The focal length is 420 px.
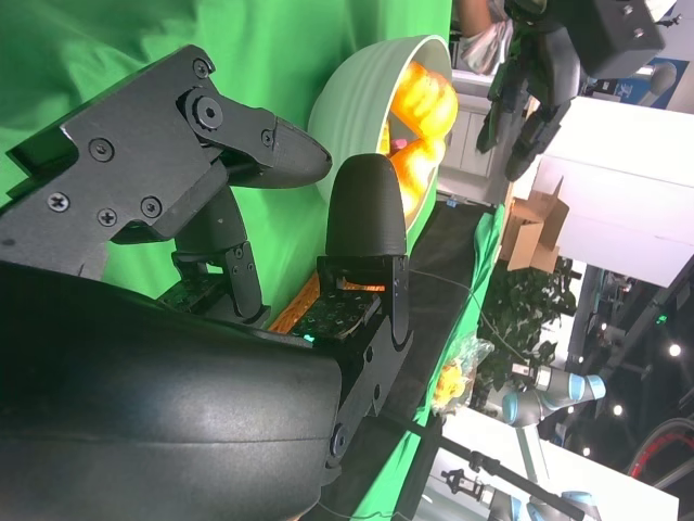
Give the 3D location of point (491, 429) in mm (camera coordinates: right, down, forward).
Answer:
(643, 777, 1922)

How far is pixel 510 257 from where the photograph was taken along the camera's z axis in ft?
8.023

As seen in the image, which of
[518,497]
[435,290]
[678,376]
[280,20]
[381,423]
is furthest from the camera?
[678,376]

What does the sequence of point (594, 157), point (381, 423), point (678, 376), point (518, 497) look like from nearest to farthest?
point (381, 423)
point (518, 497)
point (594, 157)
point (678, 376)

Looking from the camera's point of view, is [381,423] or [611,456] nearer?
[381,423]

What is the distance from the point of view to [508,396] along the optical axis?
65.92 inches

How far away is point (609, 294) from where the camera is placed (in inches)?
214.01

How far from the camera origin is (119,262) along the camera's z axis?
25.5cm

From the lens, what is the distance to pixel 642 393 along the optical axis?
535.5cm

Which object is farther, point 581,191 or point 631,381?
point 631,381

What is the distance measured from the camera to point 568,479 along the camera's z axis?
176.6cm

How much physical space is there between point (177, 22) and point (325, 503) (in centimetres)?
91.2

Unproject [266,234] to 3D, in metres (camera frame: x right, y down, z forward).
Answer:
(-0.077, -0.022, 0.385)

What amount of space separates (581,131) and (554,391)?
1588 millimetres

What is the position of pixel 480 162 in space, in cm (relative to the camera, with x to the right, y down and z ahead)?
(70.9, -53.2, 230.6)

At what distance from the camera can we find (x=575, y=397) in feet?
4.151

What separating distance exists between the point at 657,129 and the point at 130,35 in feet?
8.328

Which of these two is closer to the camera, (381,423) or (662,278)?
(381,423)

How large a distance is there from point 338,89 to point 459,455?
2.784 feet

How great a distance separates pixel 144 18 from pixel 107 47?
0.029 m

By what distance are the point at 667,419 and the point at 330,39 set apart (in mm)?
6690

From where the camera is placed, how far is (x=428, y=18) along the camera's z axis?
0.577 metres

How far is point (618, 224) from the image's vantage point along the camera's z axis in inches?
97.67
